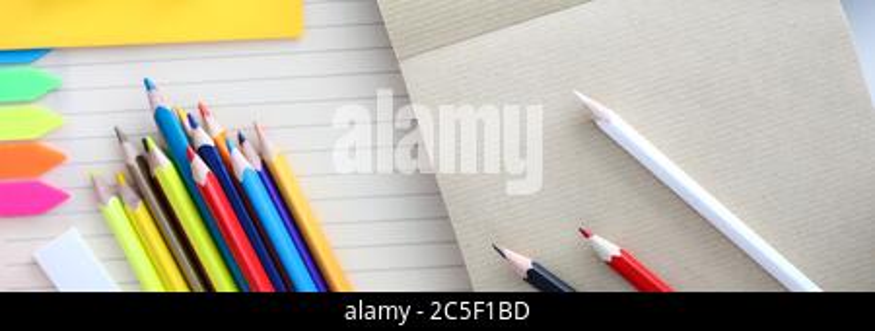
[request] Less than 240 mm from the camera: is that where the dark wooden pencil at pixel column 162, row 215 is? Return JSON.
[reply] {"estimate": false}
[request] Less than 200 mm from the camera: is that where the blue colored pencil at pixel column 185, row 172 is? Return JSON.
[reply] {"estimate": false}
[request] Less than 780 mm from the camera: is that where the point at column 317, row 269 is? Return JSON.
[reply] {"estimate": true}
